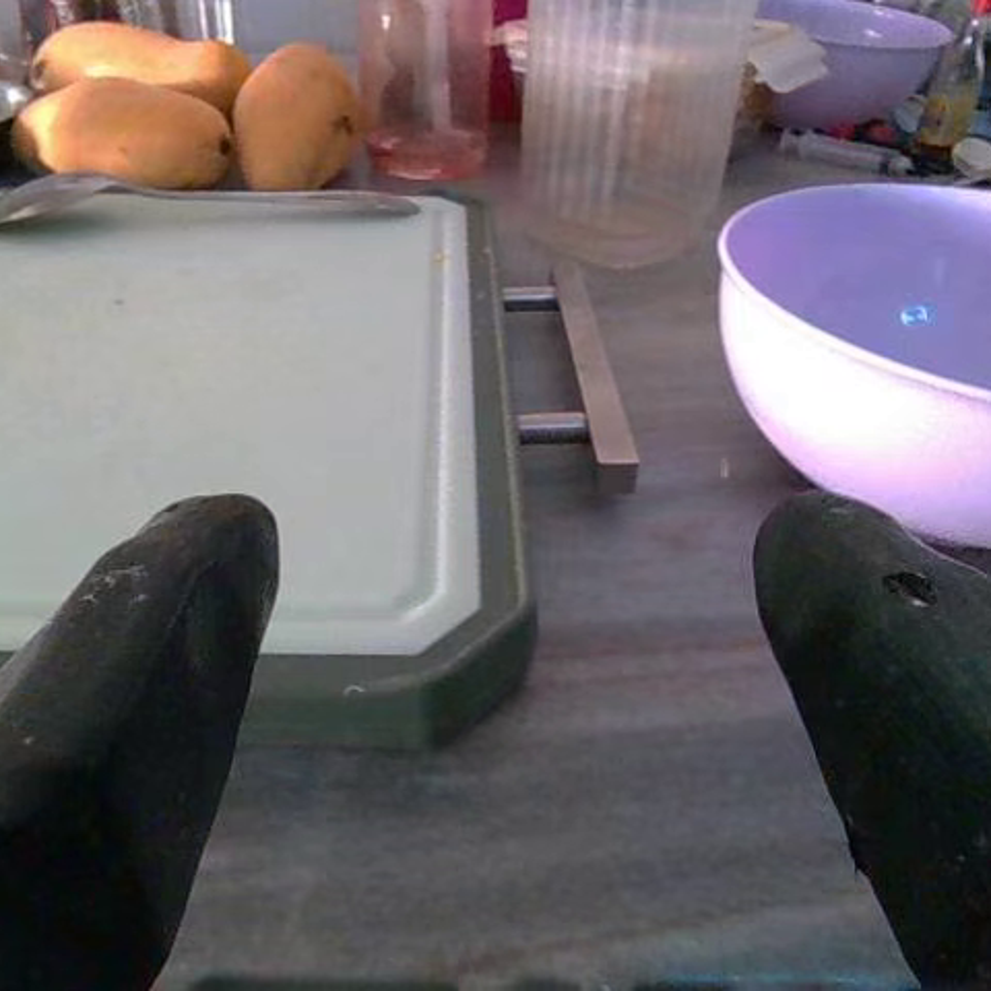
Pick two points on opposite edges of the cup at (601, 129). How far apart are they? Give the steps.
Real size ≈ 8.8 cm
Endpoints: (523, 125), (731, 136)
Size in pixels = √((731 − 523)² + (136 − 125)²) = 208 px
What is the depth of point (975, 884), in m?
0.060
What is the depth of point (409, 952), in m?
0.132
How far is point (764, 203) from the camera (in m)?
0.239
